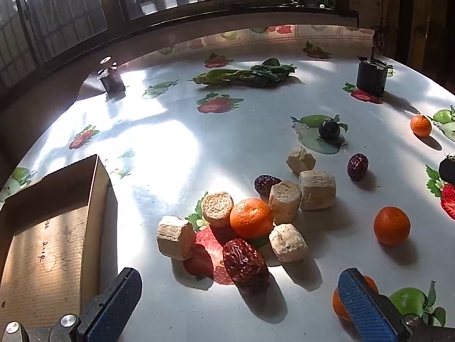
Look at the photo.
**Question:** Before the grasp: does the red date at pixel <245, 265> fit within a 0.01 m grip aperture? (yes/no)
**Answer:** no

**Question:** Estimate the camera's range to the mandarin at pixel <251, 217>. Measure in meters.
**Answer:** From where the picture was taken, the mandarin at pixel <251, 217> is about 0.171 m away.

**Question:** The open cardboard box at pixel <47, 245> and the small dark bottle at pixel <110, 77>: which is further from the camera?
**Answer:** Comparing the open cardboard box at pixel <47, 245> with the small dark bottle at pixel <110, 77>, the object at greater depth is the small dark bottle.

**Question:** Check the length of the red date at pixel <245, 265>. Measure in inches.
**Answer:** Taking its longest dimension, the red date at pixel <245, 265> measures about 1.6 in.

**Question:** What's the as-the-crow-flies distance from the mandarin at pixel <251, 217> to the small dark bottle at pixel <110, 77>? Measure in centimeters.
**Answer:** The distance of the mandarin at pixel <251, 217> from the small dark bottle at pixel <110, 77> is about 58.1 cm.

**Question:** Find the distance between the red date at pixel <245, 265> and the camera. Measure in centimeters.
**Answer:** The camera is separated from the red date at pixel <245, 265> by 14.8 cm.

